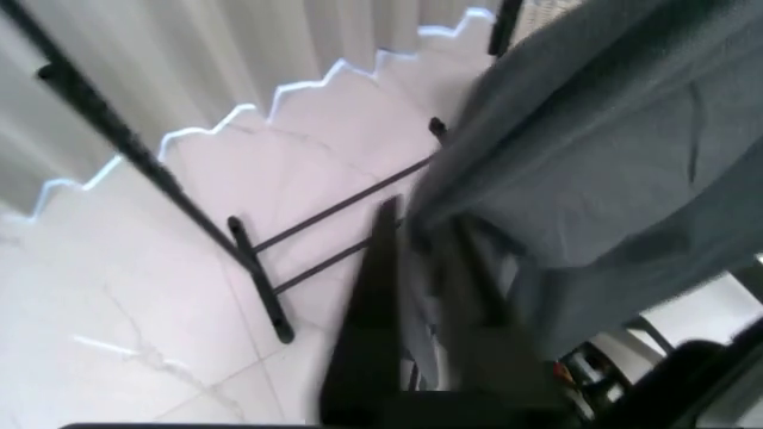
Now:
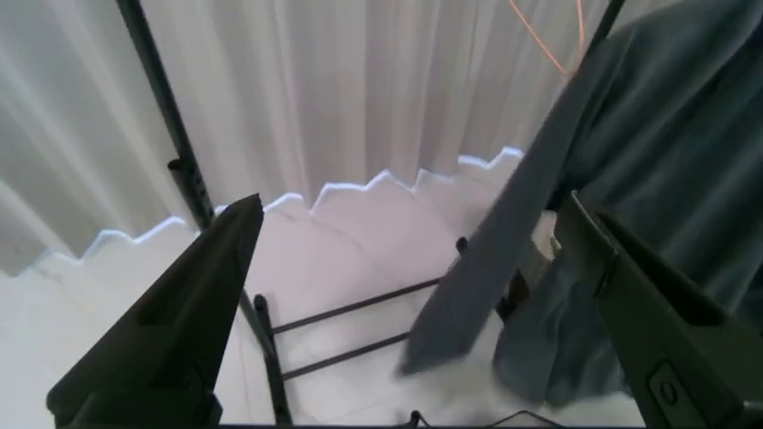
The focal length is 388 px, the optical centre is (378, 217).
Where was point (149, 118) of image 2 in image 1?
hidden
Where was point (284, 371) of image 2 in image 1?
[275, 285]
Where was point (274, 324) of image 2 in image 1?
[255, 243]
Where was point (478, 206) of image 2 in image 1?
[448, 82]
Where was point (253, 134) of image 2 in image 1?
[176, 39]
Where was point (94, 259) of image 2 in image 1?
[47, 215]
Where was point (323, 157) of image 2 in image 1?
[267, 55]
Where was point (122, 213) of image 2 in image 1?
[59, 160]
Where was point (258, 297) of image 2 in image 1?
[231, 219]
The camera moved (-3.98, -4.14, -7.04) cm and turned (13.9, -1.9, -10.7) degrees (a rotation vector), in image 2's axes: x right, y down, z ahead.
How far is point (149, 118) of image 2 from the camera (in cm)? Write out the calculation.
In image 1: hidden, so can't triangulate
Estimated depth ≈ 105.2 cm
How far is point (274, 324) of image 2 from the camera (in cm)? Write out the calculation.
In image 1: (255, 243)
Lens distortion: small
Corrected for the turn = (255, 243) rotated by (-13.9, 1.9, 10.7) degrees = (253, 316)
Parallax in x = 253 − 274 = -21 px
Pixels from centre = 253 − 378 = -125 px
Depth = (focal length × move right − pixels from centre × move ahead) / parallax = (388 × (-3.98) − (-125) × (-7.04)) / (-21) = (-1544.24 − 880) / (-21) = -2424.24 / (-21) = 115.4 cm
